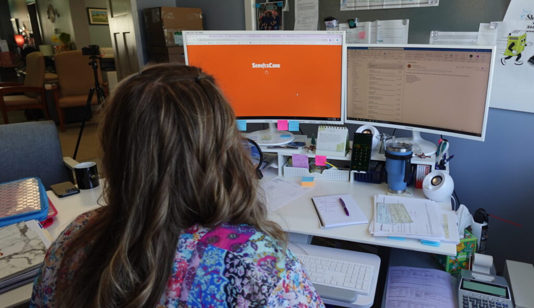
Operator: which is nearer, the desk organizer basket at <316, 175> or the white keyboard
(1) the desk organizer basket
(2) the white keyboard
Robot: 2
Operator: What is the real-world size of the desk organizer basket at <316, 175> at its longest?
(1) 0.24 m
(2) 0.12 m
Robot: 1
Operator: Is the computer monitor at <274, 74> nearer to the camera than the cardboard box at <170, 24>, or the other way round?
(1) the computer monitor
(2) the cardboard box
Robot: 1
